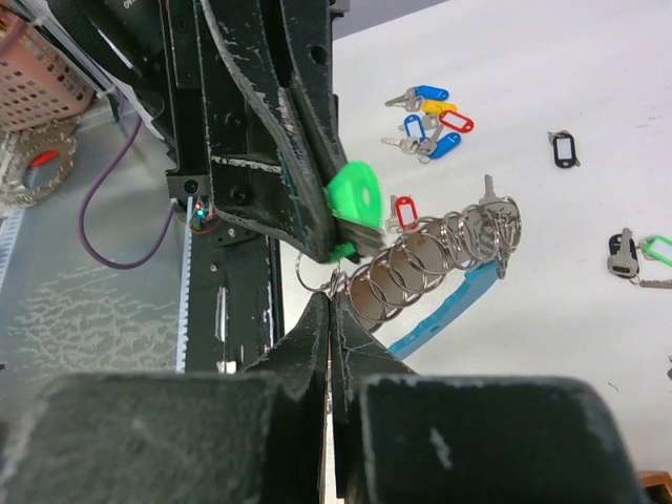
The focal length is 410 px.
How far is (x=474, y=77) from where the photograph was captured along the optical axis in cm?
55.9

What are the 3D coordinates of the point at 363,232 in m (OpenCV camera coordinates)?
(0.007, -0.005, 0.106)

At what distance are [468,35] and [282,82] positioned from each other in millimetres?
560

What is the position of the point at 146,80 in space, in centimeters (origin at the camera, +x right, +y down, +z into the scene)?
(-12.1, -11.0, 25.9)

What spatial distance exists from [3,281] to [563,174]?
821 mm

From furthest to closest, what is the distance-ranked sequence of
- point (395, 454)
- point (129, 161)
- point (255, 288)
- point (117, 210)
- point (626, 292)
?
point (129, 161) > point (117, 210) > point (255, 288) > point (626, 292) > point (395, 454)

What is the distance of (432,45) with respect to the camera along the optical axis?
0.608m

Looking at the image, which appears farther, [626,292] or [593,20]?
[593,20]

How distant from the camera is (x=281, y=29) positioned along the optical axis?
0.150 metres

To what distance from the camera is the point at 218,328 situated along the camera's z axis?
495 millimetres

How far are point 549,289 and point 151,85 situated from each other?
0.392 meters

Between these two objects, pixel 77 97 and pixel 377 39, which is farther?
pixel 77 97

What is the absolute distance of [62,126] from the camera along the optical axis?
0.789 meters

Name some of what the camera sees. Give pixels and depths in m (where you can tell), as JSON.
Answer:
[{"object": "green-tagged key", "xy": [352, 194], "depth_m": 0.107}, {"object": "keyring", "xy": [419, 261]}]

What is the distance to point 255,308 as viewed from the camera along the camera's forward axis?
1.623 ft

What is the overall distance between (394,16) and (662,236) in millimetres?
518

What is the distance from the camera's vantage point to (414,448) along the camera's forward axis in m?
0.031

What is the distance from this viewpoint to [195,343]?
495 millimetres
